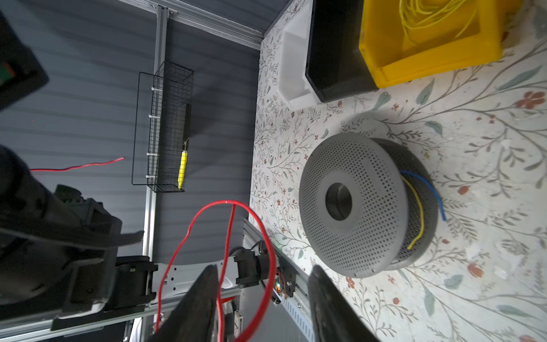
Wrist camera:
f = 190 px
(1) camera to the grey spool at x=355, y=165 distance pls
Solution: Close to 0.272 m.
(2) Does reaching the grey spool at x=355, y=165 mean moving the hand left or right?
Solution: The grey spool at x=355, y=165? right.
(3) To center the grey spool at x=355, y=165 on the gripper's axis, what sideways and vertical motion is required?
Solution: Shift 0.133 m to the right and 0.033 m down.
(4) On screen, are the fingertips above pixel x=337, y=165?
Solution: No.
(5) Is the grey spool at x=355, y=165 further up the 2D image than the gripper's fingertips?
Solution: Yes.
